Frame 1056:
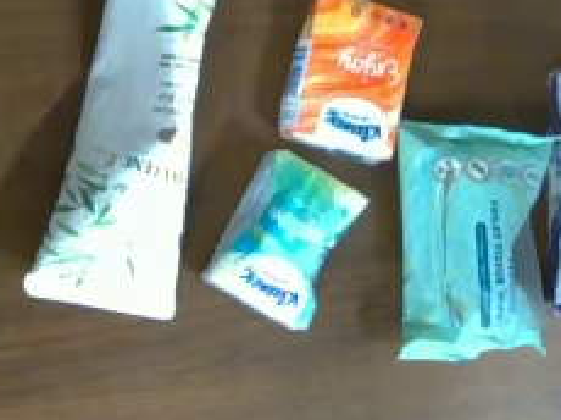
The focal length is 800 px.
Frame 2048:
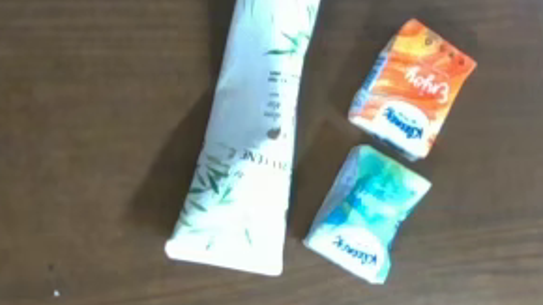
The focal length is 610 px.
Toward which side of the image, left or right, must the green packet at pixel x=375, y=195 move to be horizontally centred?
Left.
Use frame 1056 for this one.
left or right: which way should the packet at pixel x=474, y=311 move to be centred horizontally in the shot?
Left.
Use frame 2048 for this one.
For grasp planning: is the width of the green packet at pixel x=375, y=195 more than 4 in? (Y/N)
N.
